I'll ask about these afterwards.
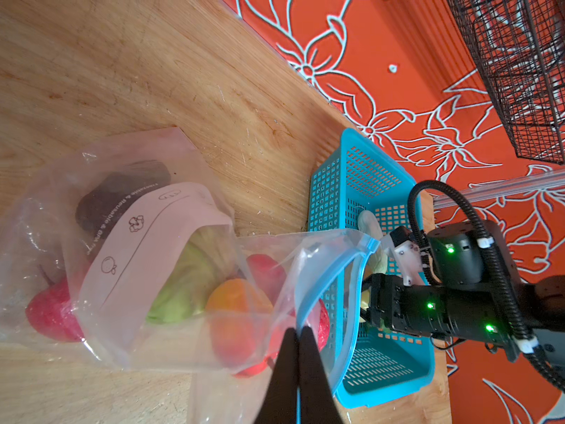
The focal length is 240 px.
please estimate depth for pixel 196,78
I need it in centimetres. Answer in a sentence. The depth is 34.1 centimetres.
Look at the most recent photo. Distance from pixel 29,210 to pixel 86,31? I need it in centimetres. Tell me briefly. Roughly 19.2 centimetres in a straight line.
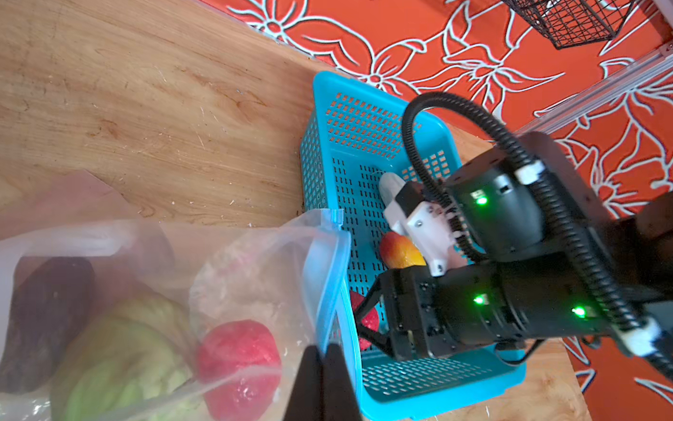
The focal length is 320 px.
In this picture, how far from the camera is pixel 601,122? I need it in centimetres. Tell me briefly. Estimated at 75.1 centimetres.
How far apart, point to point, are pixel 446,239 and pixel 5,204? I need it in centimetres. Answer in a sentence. My estimate is 38.9 centimetres.
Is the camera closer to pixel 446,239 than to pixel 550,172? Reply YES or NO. NO
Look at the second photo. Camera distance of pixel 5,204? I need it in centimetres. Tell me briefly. 25.8 centimetres from the camera.
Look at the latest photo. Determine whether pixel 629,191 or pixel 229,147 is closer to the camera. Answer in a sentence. It looks like pixel 229,147 is nearer.
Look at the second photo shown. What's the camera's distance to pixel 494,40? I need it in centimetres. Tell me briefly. Roughly 61.4 centimetres.
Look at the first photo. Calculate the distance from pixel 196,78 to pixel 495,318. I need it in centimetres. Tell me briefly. Around 45.5 centimetres.
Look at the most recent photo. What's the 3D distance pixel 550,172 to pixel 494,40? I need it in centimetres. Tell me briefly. Straight line: 54.1 centimetres.
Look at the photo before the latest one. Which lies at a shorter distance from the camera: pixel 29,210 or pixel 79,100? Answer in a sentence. Pixel 29,210 sits closer.
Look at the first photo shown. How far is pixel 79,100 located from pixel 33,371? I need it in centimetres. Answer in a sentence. It's about 23.4 centimetres.
